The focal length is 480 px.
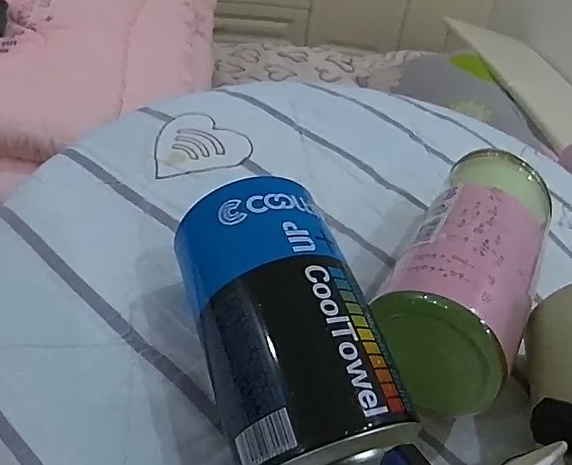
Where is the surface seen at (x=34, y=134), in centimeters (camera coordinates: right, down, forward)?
(-33.7, -14.8, 59.5)

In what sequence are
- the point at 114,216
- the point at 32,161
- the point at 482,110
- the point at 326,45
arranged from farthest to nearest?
the point at 326,45, the point at 482,110, the point at 32,161, the point at 114,216

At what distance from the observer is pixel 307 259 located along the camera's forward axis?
16.3cm

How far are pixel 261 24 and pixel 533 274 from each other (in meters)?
1.807

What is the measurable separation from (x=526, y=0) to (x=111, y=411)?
203.8 centimetres

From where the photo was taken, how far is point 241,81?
1.237 meters

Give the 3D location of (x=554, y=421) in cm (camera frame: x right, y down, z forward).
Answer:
(11.0, 6.6, 15.8)

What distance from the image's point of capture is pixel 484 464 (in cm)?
18.4

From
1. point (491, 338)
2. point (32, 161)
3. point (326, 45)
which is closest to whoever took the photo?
point (491, 338)

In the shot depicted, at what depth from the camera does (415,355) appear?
7.11 inches

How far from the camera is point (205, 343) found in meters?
0.166

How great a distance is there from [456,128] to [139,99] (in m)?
0.498

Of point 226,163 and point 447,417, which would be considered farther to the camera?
point 226,163

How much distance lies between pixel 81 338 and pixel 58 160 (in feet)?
0.438

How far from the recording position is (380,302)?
0.181m

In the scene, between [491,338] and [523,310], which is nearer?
[491,338]

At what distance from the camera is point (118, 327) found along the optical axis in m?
0.196

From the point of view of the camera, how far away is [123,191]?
10.11 inches

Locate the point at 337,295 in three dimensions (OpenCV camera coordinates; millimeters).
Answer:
(17, 20, 156)

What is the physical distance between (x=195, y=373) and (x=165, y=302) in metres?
0.039

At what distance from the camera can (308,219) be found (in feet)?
0.594

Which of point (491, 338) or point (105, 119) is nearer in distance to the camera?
point (491, 338)

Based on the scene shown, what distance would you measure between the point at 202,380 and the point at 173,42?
830 mm
